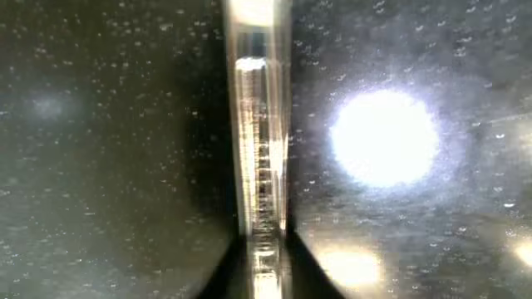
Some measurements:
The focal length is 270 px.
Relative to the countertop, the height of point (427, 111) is 0.0cm.
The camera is 8.3cm above the countertop.
